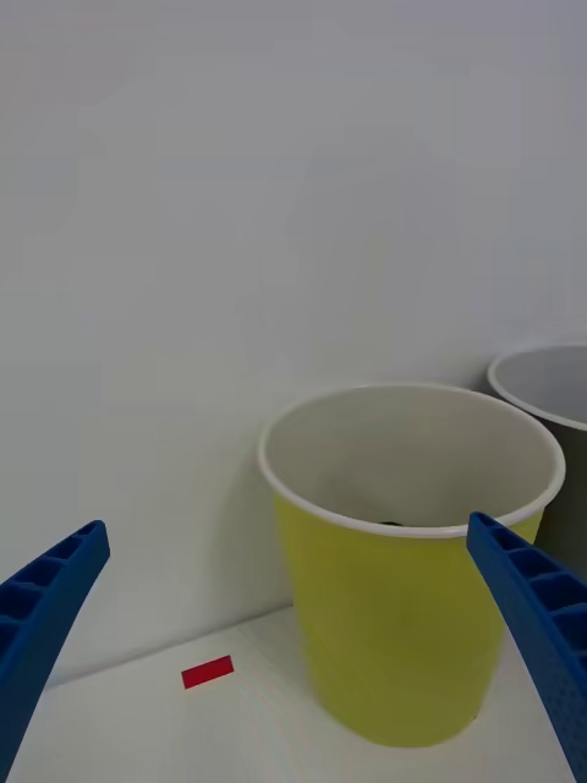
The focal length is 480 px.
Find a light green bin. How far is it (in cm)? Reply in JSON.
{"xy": [390, 638], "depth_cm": 30.5}
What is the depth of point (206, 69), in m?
0.302
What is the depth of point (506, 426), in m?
0.374
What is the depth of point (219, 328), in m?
0.360
